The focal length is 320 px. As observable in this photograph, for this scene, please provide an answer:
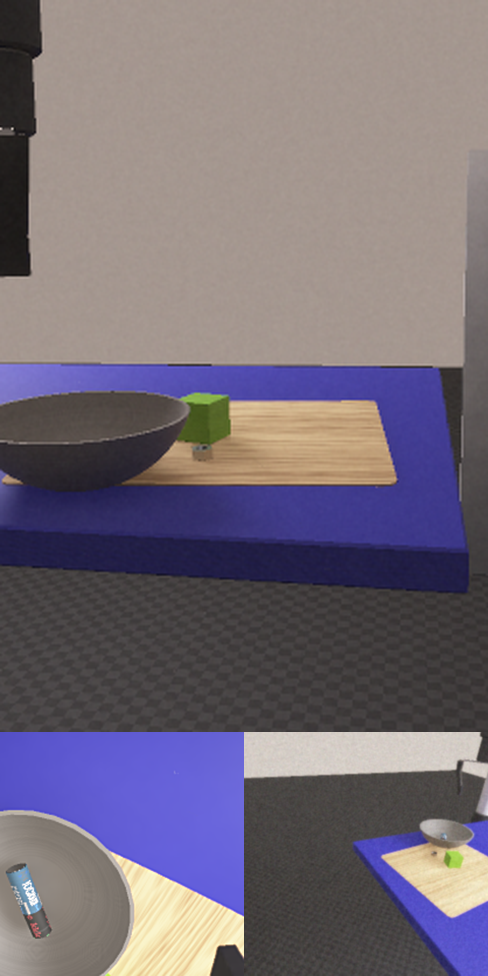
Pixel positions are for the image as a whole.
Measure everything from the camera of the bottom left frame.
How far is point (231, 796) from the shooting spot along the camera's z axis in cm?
25.5

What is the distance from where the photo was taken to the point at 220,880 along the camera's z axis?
0.922ft

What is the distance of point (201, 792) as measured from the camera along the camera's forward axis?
0.251 metres

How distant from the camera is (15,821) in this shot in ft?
0.700

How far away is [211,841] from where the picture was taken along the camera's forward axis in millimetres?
267

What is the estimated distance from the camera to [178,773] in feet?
0.801

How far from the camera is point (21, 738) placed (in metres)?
0.222
